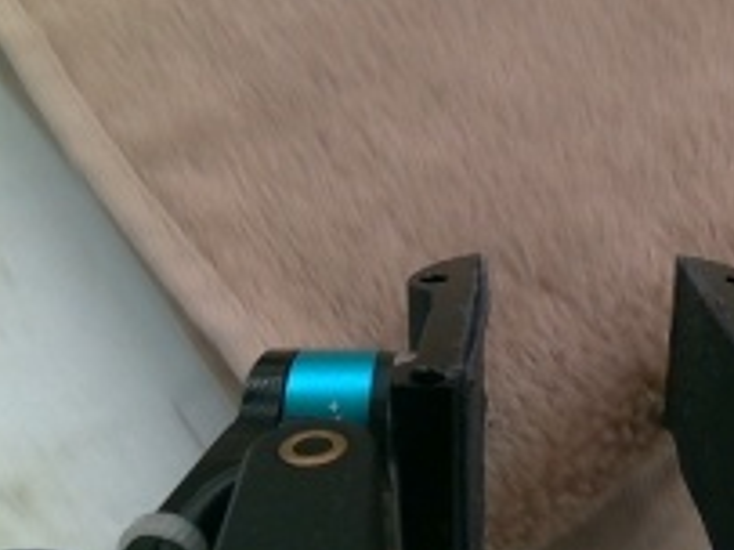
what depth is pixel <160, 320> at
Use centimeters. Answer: 14.9 cm
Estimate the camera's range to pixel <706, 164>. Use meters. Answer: 0.133 m
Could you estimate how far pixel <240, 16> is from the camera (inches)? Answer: 6.4 in
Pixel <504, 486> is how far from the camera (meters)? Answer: 0.093 m
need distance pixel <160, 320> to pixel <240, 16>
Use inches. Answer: 2.5 in
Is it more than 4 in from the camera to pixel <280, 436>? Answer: No
